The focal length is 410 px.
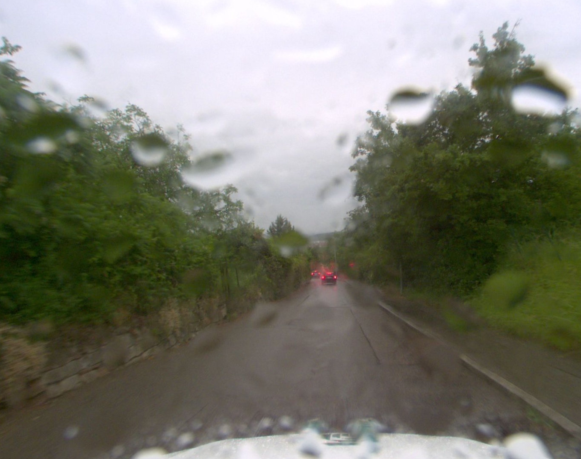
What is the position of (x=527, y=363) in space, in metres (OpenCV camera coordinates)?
(3.39, 1.87, 5.41)

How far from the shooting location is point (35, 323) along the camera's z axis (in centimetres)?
502

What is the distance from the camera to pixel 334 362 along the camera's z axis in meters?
6.72

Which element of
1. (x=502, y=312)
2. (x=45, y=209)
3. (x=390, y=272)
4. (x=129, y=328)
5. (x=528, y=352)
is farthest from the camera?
(x=390, y=272)

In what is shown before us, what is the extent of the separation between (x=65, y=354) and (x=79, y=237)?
158 centimetres

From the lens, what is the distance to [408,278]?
21.1 metres

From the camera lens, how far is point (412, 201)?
14.5 m

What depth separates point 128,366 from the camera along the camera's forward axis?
6.50 metres

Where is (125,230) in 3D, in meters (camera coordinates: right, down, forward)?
(-2.84, 0.06, 7.68)

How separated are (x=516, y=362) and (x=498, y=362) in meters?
0.25

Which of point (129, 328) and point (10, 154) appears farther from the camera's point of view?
point (129, 328)

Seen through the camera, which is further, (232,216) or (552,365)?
(232,216)

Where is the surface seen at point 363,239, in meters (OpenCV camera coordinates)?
(8.14, 1.18, 44.89)

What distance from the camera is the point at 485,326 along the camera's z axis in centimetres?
876

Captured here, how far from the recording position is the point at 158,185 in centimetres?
1798

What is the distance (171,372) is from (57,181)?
118 inches

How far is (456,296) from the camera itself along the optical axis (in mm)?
12590

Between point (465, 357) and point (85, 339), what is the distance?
18.2 ft

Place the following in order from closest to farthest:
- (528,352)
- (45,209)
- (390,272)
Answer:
(45,209) → (528,352) → (390,272)

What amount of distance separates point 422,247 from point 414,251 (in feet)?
3.96

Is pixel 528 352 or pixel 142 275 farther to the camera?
pixel 142 275

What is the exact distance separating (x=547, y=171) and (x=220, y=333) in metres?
10.3

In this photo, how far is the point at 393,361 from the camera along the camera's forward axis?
6.70m
